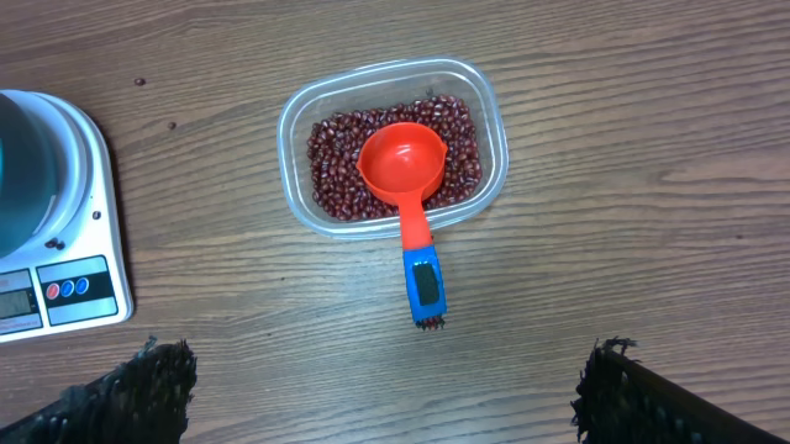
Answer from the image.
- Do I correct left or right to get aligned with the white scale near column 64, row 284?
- left
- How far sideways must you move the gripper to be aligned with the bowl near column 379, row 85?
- 1.1 cm to the left
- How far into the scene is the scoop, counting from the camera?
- roughly 32.0 cm
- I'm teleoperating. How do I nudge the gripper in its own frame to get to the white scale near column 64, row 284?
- 29.4 cm to the left, 12.9 cm down, 22.5 cm forward
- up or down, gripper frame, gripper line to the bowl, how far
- 3.9 cm up
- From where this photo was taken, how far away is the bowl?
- roughly 29.3 cm
